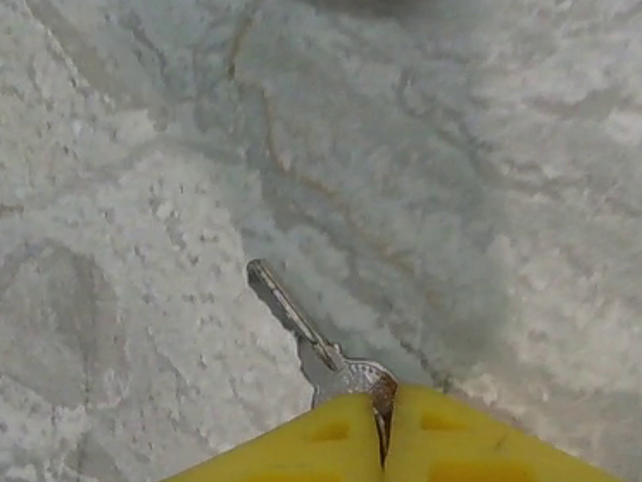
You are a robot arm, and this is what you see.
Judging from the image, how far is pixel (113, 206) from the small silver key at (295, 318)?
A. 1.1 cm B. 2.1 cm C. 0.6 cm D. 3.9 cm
D.
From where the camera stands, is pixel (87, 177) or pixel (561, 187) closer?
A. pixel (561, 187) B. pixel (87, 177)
A.
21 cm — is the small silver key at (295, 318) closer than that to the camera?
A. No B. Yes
B.
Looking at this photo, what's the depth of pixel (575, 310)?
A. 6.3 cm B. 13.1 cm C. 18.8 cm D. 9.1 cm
D.
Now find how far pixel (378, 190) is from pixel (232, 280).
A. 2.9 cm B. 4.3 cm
A.
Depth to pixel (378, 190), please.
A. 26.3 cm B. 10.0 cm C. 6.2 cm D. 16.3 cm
B.
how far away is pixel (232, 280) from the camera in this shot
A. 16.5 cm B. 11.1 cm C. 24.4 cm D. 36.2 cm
B.
